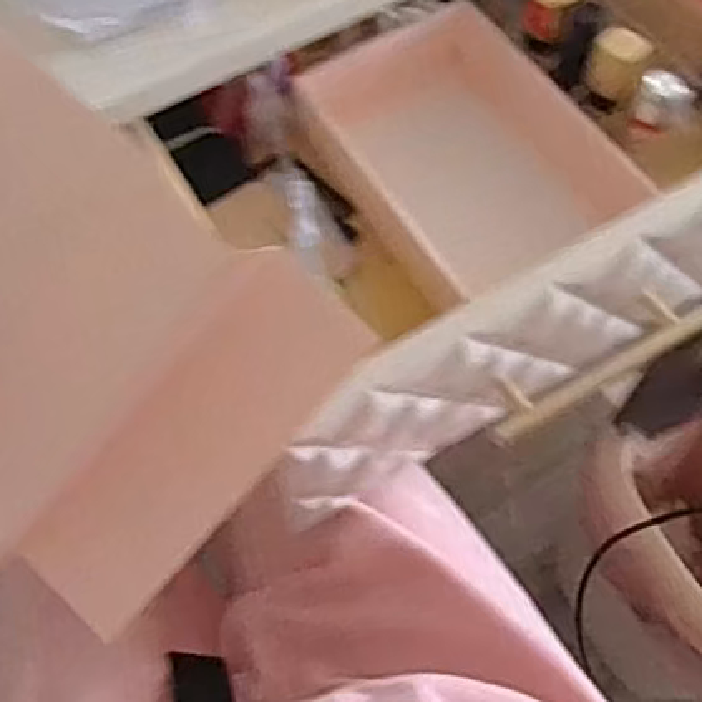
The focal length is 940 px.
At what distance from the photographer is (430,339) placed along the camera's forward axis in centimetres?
43.4

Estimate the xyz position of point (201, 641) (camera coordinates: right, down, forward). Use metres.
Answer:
(-0.095, 0.177, 0.599)

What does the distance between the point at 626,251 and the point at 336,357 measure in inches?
9.82

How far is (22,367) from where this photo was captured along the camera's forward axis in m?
0.242

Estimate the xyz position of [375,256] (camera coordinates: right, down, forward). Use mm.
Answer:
(13, -57, 550)

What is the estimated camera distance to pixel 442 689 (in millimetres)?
451

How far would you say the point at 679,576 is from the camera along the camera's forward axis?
81.5cm

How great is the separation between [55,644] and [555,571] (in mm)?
701

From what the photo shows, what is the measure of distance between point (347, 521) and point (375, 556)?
0.024 metres

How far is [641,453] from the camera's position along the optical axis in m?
0.888

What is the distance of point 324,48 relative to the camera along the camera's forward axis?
0.589 meters

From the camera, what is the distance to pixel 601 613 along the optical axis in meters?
1.097

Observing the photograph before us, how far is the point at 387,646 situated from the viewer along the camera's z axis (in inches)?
20.23

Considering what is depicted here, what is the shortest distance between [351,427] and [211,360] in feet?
0.645

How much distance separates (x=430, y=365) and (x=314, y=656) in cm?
18.9

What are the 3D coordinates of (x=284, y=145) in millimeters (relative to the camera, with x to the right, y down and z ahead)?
(-42, -126, 561)

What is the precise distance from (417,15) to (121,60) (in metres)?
0.196

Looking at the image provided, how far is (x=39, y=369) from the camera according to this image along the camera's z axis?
0.796ft
